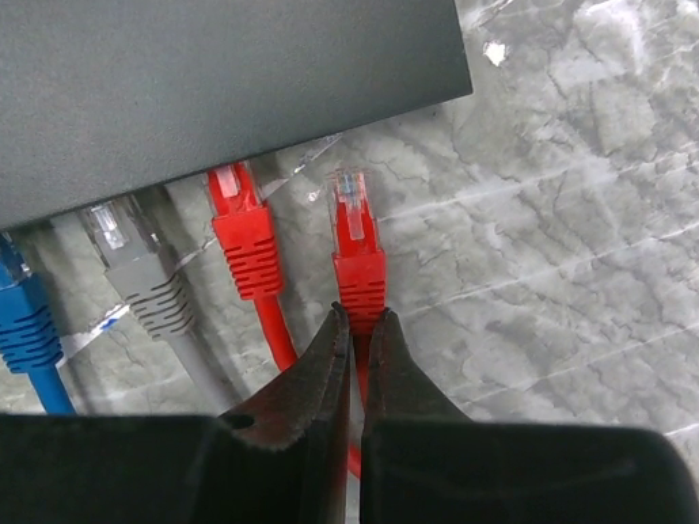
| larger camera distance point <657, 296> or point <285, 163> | Point <657, 296>. |
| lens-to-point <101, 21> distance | 10 centimeters. |
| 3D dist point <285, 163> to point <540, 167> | 7 centimeters. |
